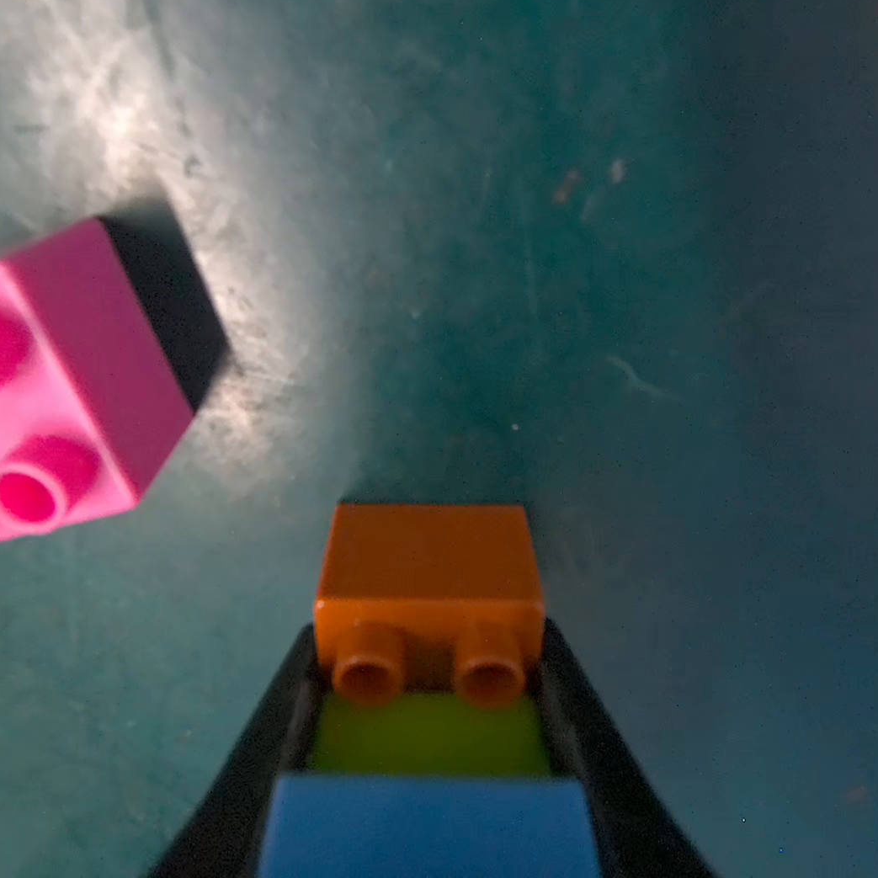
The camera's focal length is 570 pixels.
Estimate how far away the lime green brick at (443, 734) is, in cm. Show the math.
Real span ≈ 2.9 cm
Edge pixels: (315, 732), (541, 737)
Span in the image = √((541 - 315)² + (737 - 732)²) = 226 px
Distance = focal length × real span / span in the image = 570 × 2.9 / 226 = 7.3 cm
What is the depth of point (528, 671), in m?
0.077
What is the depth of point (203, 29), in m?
0.068
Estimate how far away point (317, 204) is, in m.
0.075
